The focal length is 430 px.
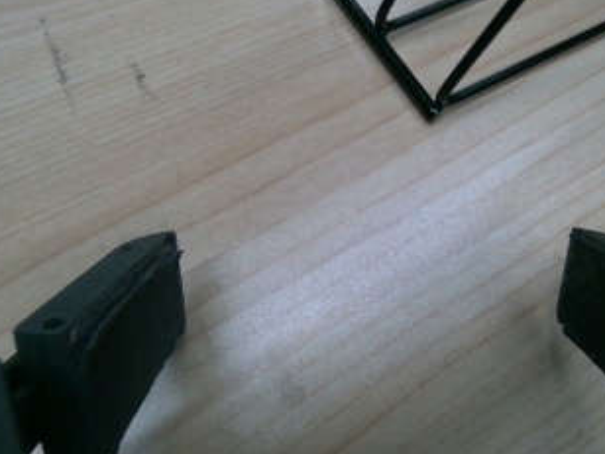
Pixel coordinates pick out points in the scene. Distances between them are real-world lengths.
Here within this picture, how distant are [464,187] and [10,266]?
12.3 cm

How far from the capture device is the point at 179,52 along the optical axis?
0.14m

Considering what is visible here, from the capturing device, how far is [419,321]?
0.10m

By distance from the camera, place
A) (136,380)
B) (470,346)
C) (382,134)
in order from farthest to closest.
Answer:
(382,134)
(470,346)
(136,380)

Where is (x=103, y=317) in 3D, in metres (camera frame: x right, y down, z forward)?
(-0.030, 0.014, 0.066)

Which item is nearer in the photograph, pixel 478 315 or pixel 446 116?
pixel 478 315

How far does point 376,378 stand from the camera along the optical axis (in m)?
0.10

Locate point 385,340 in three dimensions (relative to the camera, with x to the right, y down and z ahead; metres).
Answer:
(0.021, 0.028, 0.104)

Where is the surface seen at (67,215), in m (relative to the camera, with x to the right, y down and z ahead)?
(-0.064, -0.003, 0.119)

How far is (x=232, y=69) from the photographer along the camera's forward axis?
13.4 cm

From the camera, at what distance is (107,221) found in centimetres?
11.8

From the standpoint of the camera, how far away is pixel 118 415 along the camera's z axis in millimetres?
70

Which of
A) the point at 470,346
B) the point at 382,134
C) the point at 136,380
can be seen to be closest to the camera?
the point at 136,380

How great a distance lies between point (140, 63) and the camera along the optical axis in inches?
5.35

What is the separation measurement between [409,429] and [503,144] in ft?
0.27

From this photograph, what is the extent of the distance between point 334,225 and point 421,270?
2.6 centimetres

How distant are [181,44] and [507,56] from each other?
0.10m

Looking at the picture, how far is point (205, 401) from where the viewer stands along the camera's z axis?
0.333ft

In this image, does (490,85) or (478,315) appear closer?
(478,315)

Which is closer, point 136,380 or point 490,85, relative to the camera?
point 136,380

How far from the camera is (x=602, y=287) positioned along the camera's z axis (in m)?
0.07

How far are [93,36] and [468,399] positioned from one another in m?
0.15

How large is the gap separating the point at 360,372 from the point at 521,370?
3.9cm
